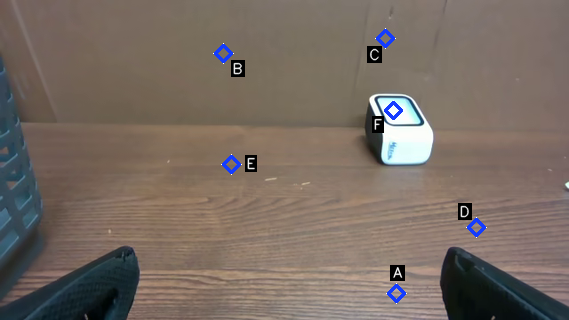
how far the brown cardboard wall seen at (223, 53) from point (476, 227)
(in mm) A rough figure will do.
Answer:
513
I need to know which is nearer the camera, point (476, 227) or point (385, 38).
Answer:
point (476, 227)
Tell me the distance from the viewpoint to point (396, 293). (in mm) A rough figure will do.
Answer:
281
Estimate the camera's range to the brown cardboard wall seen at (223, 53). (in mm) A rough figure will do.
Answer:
566
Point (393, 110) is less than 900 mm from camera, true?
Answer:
yep
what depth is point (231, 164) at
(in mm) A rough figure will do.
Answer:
481
